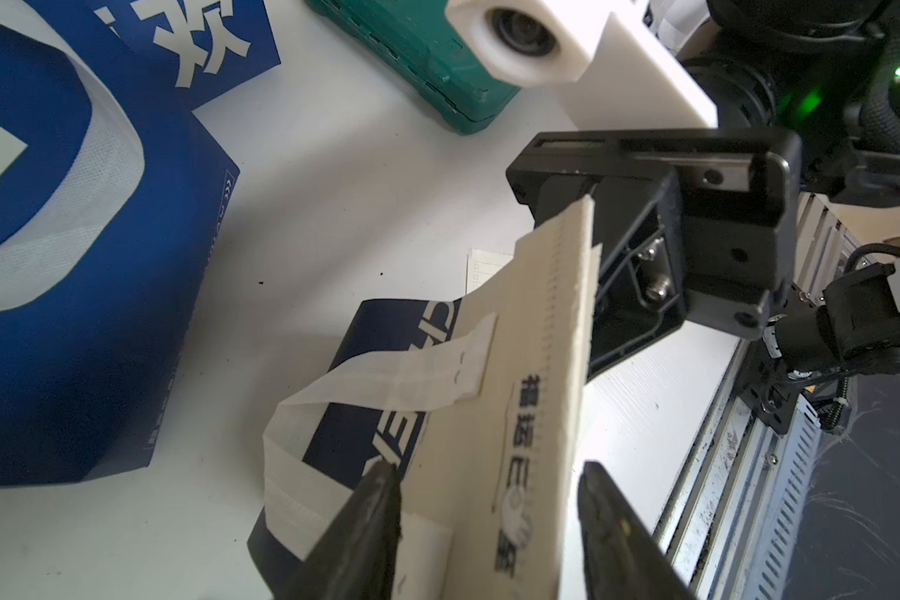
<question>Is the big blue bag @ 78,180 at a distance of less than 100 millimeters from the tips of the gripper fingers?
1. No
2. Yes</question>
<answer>1</answer>
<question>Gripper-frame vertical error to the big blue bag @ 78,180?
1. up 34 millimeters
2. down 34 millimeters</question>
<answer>1</answer>
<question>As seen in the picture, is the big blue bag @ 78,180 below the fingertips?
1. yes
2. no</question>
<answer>2</answer>
